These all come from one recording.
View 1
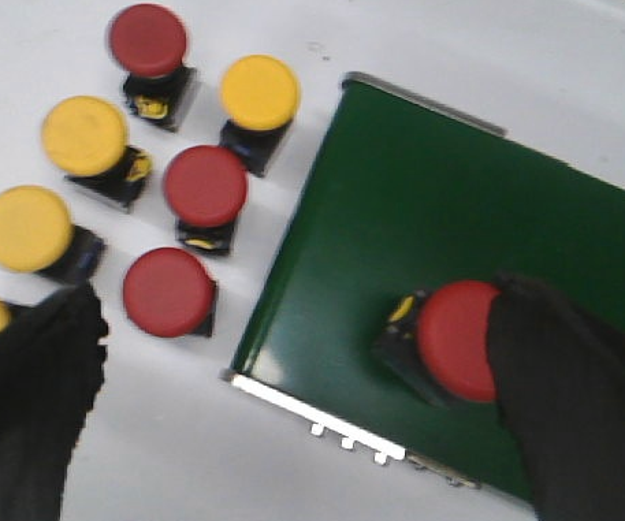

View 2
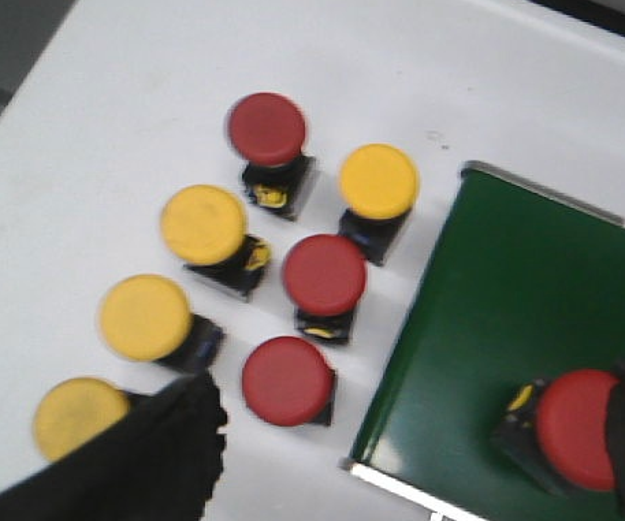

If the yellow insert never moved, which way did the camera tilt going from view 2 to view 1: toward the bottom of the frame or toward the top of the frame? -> Toward the bottom of the frame
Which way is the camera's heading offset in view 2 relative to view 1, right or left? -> Left
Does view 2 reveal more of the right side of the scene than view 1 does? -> No
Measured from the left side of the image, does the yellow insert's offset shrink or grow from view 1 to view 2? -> Grow
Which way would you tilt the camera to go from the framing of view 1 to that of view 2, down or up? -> Up
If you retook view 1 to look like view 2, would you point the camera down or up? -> Up
